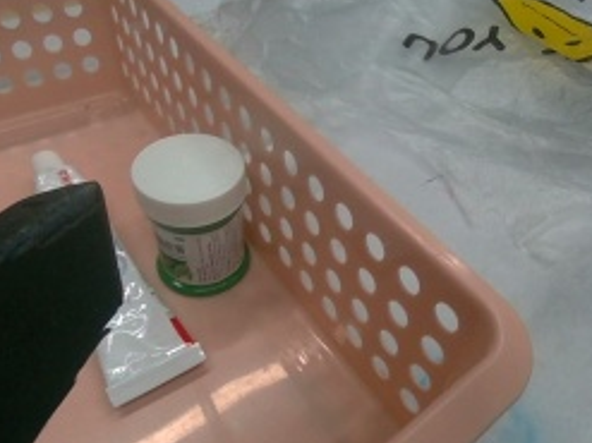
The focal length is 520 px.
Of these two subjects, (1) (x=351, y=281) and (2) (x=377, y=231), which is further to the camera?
(1) (x=351, y=281)

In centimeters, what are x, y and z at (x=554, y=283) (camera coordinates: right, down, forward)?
(11.9, 2.9, 22.7)

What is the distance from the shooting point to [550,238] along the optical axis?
246 mm

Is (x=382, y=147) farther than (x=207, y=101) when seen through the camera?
Yes

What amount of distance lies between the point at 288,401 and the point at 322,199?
0.076 metres

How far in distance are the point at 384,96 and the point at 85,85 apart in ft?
0.573

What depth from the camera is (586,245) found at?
0.243m

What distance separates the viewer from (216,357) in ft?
0.662

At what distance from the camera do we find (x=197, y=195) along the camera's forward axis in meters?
0.185

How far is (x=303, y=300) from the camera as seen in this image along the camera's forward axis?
0.687 feet

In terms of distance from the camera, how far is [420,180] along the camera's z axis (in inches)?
10.82

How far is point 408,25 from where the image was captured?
38.1cm

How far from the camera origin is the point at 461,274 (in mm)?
128

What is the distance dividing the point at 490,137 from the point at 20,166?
0.830 feet

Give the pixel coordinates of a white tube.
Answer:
[123, 324]

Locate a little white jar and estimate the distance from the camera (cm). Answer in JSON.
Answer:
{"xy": [195, 209], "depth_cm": 18.6}

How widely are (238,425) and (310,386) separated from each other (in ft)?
0.094

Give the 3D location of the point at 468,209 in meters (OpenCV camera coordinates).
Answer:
(0.089, -0.006, 0.260)

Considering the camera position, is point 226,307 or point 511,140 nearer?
point 226,307
